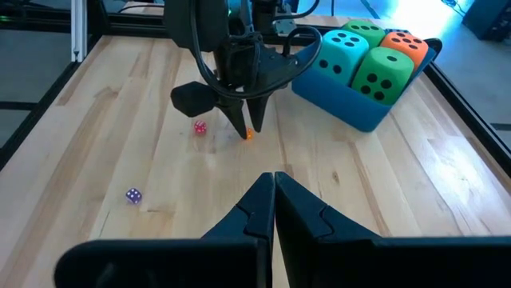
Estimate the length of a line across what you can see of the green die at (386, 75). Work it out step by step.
Physical size ≈ 7.7 cm
Edges: (362, 63), (405, 84)
Apparent size = √((405 − 362)² + (84 − 63)²) = 48 px
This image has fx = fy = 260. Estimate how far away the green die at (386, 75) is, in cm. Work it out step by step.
Distance = focal length × physical size ÷ apparent size = 260 × 7.7 ÷ 48 = 41.7 cm
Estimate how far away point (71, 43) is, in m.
0.504
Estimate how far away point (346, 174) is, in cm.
37.5
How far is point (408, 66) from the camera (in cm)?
42.9
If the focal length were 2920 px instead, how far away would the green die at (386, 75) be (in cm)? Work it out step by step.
Distance = focal length × physical size ÷ apparent size = 2920 × 7.7 ÷ 48 = 468.4 cm
